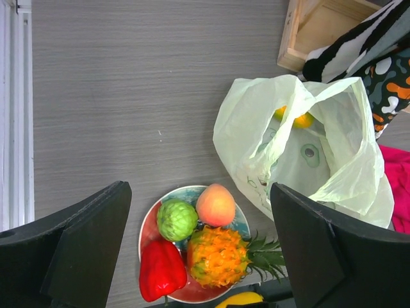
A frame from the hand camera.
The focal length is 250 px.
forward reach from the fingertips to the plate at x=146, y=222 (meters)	0.123
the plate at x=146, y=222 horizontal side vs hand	left
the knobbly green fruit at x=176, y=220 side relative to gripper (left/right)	left
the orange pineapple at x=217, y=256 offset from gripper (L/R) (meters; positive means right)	0.023
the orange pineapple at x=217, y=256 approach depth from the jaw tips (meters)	0.051
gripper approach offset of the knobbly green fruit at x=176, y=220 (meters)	0.106
